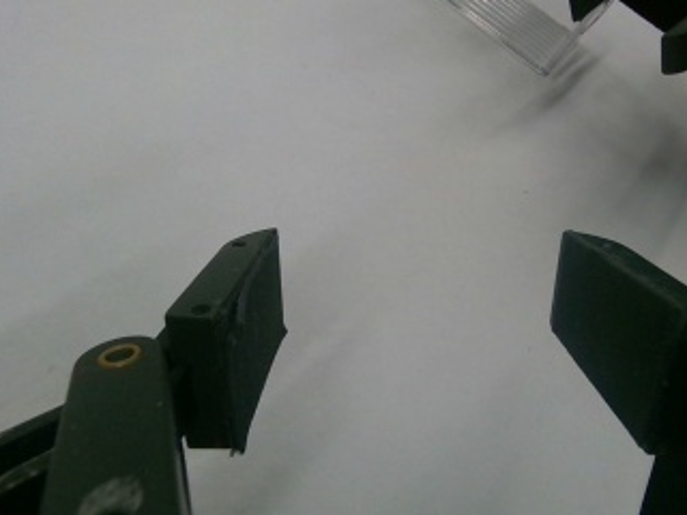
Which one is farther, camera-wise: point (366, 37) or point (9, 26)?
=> point (366, 37)
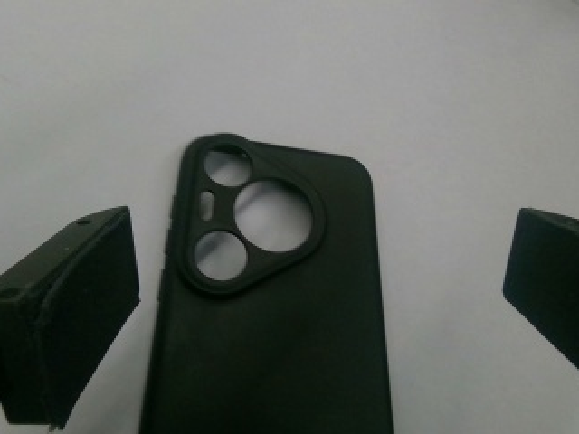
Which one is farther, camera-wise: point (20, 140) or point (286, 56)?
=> point (286, 56)
